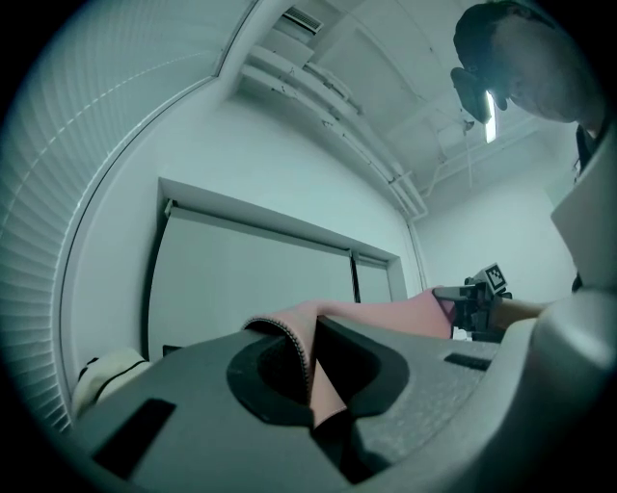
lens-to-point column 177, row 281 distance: 489 millimeters.
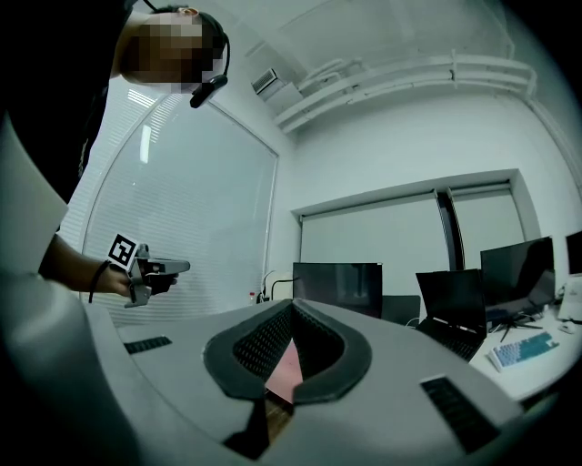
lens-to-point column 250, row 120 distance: 1128 millimeters.
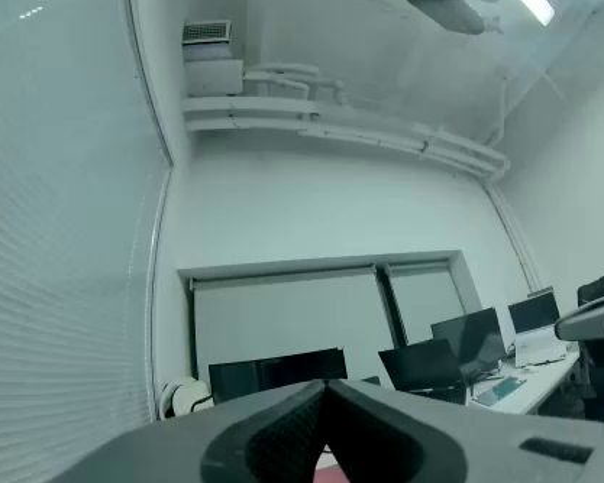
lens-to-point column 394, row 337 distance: 1392 millimeters.
